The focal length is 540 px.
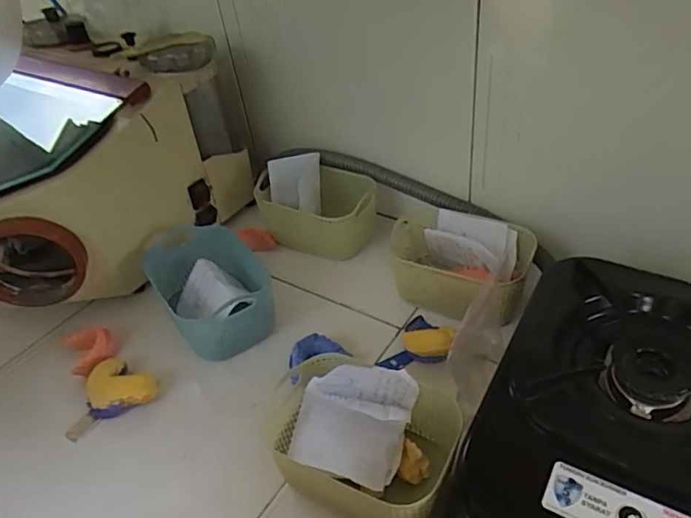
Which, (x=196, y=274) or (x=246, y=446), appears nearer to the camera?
(x=246, y=446)

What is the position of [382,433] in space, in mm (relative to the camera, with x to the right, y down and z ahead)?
(34, 162, 500)

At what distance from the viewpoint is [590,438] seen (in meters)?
0.41

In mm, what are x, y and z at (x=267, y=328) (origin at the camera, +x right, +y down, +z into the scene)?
(-92, 82, 644)

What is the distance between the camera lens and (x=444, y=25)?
942 mm

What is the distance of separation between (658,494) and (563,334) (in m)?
0.16

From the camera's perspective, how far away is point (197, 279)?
69.9 centimetres

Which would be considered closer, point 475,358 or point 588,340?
point 588,340

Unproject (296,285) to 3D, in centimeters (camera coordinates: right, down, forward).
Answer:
(-6.9, 3.8, 76.3)

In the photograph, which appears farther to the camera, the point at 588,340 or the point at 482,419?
the point at 588,340

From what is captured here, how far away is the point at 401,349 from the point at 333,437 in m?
0.17

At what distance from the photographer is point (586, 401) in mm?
439

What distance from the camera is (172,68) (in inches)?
29.55

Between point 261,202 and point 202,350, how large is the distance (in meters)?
0.23

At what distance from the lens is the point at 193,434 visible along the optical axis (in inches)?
23.39

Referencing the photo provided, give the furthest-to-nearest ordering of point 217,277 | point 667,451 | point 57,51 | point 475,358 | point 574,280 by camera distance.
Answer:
point 57,51 > point 217,277 > point 475,358 > point 574,280 > point 667,451

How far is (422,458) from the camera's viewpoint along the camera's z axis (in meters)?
0.50

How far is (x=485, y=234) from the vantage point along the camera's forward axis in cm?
67.2

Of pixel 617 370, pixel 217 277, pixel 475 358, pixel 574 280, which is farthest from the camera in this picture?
pixel 217 277

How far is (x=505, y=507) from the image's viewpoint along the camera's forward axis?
0.40m

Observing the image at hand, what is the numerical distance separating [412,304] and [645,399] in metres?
0.29

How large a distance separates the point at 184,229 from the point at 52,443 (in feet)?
0.95

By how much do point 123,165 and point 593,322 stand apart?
583 millimetres
